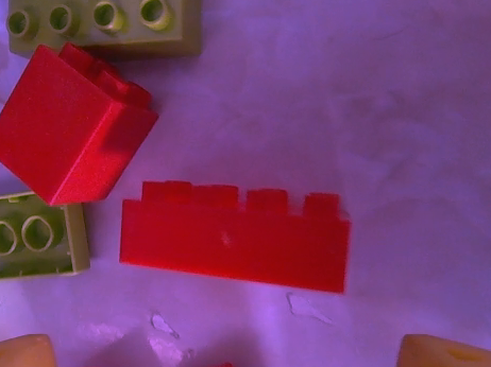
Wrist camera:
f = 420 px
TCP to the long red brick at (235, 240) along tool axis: 3 cm
